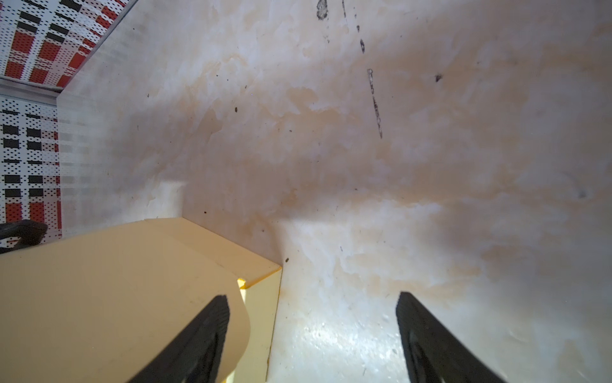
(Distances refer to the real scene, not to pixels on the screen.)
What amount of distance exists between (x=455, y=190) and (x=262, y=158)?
13.9 cm

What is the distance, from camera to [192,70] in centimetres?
23.6

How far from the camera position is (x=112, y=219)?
35.7cm

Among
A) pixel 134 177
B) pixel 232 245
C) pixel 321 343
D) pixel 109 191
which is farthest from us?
pixel 109 191

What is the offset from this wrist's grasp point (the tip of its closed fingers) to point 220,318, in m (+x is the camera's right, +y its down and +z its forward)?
(-0.038, 0.004, 0.000)

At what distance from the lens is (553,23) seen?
95mm

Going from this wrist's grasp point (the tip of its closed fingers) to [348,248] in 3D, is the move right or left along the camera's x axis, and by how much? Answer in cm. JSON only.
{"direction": "right", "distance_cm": 2.7}

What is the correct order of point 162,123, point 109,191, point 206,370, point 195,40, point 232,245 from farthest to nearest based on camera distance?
point 109,191
point 162,123
point 195,40
point 232,245
point 206,370

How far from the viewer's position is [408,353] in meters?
0.082

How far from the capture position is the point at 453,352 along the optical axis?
60mm

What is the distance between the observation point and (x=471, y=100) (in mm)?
110

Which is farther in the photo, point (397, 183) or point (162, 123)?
point (162, 123)

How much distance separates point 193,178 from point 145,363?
17.5 centimetres

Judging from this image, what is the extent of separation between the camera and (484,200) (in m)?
0.107

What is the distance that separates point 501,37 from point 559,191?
0.237 feet

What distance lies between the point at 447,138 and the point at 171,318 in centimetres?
16.8

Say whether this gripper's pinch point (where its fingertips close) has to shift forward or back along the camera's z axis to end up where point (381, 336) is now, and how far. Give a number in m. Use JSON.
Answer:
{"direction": "forward", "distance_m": 0.039}

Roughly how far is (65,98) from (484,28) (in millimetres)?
765

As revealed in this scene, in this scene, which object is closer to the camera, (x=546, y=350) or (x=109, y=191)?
(x=546, y=350)

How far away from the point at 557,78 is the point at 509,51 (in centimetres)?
2.2

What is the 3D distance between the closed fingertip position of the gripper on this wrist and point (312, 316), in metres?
0.076

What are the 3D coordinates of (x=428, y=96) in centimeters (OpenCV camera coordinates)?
(6.6, -4.7, 12.0)

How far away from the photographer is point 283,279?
0.565 ft

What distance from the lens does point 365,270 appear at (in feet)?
0.454

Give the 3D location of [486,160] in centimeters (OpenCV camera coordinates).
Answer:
(8.8, -1.2, 10.7)

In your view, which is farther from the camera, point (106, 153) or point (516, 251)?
point (106, 153)

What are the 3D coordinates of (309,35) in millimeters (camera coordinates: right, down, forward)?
(0, -105, 158)
